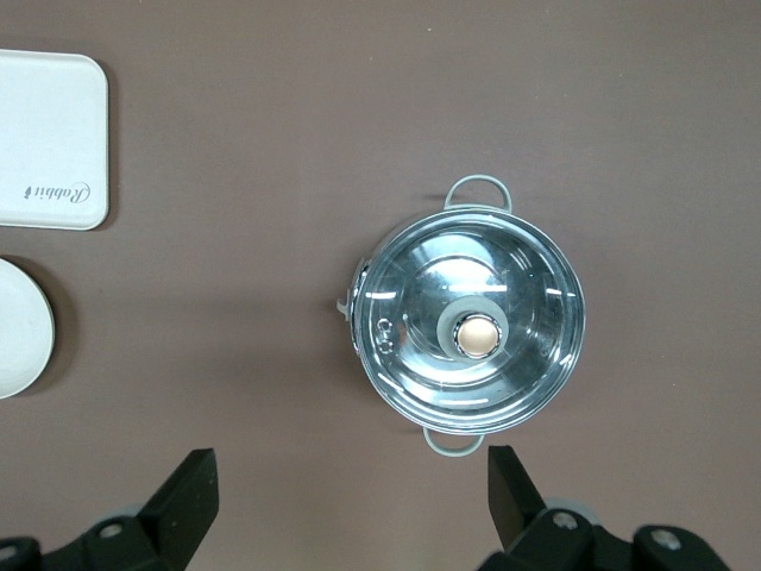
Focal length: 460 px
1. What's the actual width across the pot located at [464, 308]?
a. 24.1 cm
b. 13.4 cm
a.
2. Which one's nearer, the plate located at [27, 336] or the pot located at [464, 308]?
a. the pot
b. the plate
a.
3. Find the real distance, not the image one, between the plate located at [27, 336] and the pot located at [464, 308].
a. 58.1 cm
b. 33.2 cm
a.
